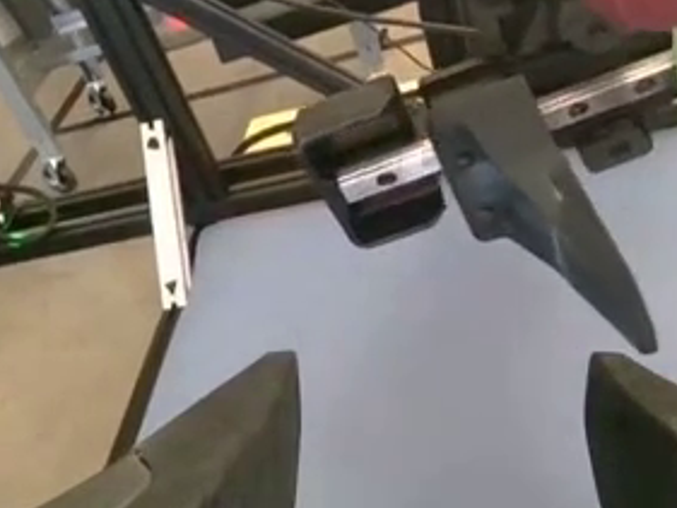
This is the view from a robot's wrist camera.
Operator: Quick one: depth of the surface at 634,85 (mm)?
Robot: 224
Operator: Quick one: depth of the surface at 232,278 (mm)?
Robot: 630
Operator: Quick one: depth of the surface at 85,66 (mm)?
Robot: 3352
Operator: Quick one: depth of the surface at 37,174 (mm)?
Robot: 2982
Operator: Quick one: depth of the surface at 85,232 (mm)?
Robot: 739
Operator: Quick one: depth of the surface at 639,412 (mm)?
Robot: 85
